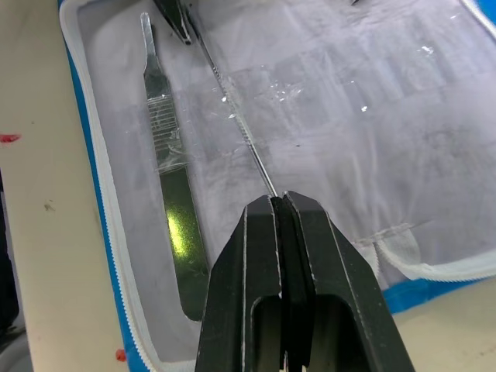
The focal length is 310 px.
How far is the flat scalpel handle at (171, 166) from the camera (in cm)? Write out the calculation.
Real span ≈ 1.1 cm
Edges: (158, 169), (186, 164)
Span in pixels = √((186 − 158)² + (169 − 164)²) = 28 px
Distance from the camera = focal length × real span / span in pixels = 310 × 1.1 / 28 = 12.2 cm
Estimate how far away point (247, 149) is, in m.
0.115
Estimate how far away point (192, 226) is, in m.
0.109
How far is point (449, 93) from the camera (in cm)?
11.9
